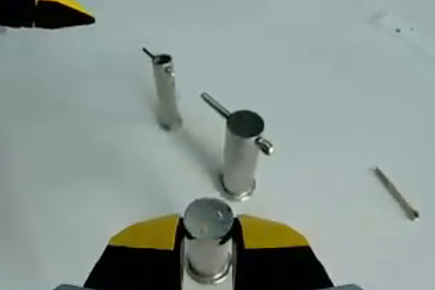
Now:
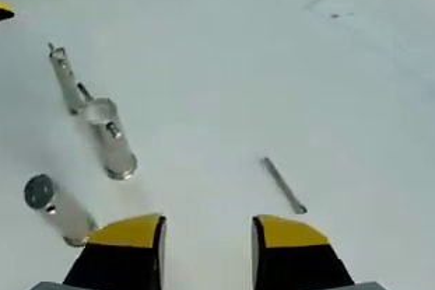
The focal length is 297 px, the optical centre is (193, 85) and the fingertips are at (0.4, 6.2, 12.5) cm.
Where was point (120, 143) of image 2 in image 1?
[255, 157]
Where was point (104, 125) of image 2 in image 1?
[250, 140]
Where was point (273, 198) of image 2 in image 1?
[385, 205]
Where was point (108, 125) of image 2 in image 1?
[256, 140]
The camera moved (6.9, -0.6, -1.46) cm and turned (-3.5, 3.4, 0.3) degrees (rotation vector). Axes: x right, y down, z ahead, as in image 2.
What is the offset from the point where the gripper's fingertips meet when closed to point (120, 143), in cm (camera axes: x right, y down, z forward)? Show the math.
Match in image 1: (255, 157)
Lens distortion: small
With the camera's turn undone = (255, 157) rotated by (3.5, -3.4, -0.3) degrees = (236, 137)
Disparity in x = 236 - 120 = 116 px
Pixels from centre = 236 - 193 = 43 px
Depth = (focal length · move right - pixels from centre · move ahead) / disparity = (297 · 6.9 - 43 · (-1.46)) / 116 = (2049.3 - (-62.78)) / 116 = 2112.08 / 116 = 18.2 cm
Right of the camera ≈ -4.6 cm
Down from the camera ≈ 3.7 cm
Offset = (right, down, depth) - fingertips = (-4.6, 3.7, 18.2) - (0.4, 6.2, 12.5) = (-5.0, -2.5, 5.7) cm
Between the fingers? no
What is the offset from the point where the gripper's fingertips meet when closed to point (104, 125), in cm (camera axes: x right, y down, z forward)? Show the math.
Match in image 1: (250, 140)
Lens distortion: small
With the camera's turn undone = (250, 140) rotated by (3.5, -3.4, -0.3) degrees = (232, 121)
Disparity in x = 232 - 104 = 128 px
Pixels from centre = 232 - 193 = 39 px
Depth = (focal length · move right - pixels from centre · move ahead) / disparity = (297 · 6.9 - 39 · (-1.46)) / 128 = (2049.3 - (-56.94)) / 128 = 2106.24 / 128 = 16.5 cm
Right of the camera ≈ -5.1 cm
Down from the camera ≈ 2.3 cm
Offset = (right, down, depth) - fingertips = (-5.1, 2.3, 16.5) - (0.4, 6.2, 12.5) = (-5.5, -3.9, 4.0) cm
Between the fingers? no
